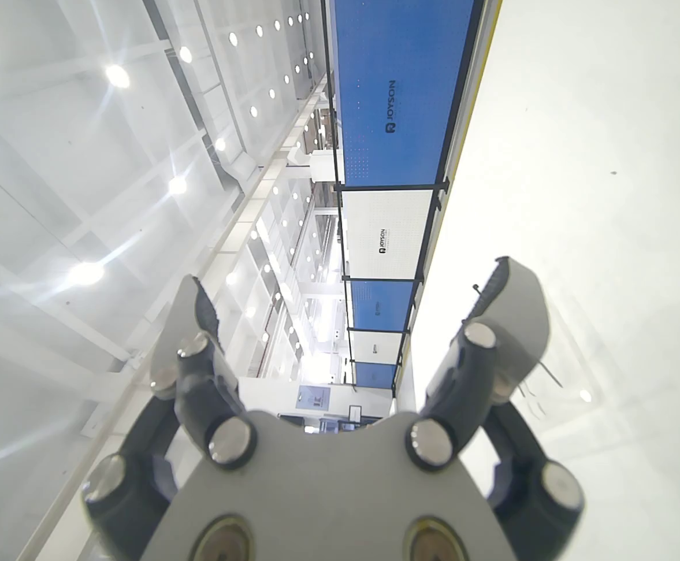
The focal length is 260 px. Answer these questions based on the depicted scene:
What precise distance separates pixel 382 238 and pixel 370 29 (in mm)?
1901

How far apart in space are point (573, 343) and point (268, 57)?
6008 mm

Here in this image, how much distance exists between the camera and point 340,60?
50.34 inches

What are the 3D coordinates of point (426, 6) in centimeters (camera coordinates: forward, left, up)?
(107.1, -40.7, 129.3)

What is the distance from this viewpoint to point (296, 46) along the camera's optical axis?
4917 mm

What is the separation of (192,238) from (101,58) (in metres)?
2.091

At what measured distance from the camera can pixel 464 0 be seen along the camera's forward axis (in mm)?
1035

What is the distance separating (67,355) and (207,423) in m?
4.100

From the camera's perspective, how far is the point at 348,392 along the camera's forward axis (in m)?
5.034

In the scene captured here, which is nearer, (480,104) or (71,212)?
(480,104)

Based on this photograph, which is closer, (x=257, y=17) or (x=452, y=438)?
(x=452, y=438)

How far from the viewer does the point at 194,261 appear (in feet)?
13.020

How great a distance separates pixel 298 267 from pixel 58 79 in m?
4.132

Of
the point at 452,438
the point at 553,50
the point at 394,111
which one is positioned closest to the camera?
the point at 452,438

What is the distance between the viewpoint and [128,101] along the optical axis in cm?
270.6

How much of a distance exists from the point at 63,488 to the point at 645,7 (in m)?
4.763

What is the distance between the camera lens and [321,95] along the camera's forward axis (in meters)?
5.265

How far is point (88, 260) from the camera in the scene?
279.4cm

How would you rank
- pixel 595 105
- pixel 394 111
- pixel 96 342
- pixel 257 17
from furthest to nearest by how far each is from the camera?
1. pixel 257 17
2. pixel 96 342
3. pixel 394 111
4. pixel 595 105

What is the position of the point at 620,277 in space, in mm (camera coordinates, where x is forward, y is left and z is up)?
(146, -171, 3)

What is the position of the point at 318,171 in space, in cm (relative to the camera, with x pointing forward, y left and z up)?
(471.2, 40.0, 208.3)

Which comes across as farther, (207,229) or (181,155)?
(207,229)

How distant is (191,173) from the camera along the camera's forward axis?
11.767 feet
